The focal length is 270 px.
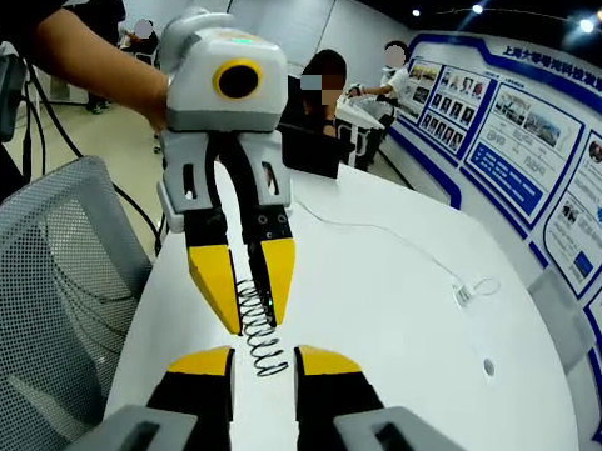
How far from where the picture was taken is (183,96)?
0.125 m

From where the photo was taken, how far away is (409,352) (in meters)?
0.340

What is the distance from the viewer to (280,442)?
0.633ft

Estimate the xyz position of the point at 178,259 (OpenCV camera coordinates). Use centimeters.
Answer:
(-16.3, 4.6, 32.5)

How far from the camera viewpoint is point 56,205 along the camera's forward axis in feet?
0.543

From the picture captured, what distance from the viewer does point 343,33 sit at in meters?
3.611

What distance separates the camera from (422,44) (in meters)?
3.296

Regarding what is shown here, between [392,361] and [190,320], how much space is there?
0.272 metres

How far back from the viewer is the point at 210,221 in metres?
0.137

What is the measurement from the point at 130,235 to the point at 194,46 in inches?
9.58

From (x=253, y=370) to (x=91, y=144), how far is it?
257.9 centimetres

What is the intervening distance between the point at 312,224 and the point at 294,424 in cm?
36.0

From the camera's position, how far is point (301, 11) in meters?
3.342

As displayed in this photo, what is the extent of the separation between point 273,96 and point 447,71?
3898 millimetres

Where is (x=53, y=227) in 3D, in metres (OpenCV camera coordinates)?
(-0.228, 0.003, 0.165)

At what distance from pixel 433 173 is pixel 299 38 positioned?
3.029 metres

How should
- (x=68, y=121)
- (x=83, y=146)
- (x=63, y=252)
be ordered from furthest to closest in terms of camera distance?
(x=68, y=121) > (x=83, y=146) > (x=63, y=252)

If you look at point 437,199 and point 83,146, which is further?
point 437,199

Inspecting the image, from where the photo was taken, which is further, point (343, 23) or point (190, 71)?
point (343, 23)

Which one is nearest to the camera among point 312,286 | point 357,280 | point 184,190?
point 184,190

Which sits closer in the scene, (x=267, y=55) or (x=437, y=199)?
(x=267, y=55)

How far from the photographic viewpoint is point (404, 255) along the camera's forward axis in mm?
547

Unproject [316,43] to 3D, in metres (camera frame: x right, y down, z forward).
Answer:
(0.358, -3.081, 3.703)
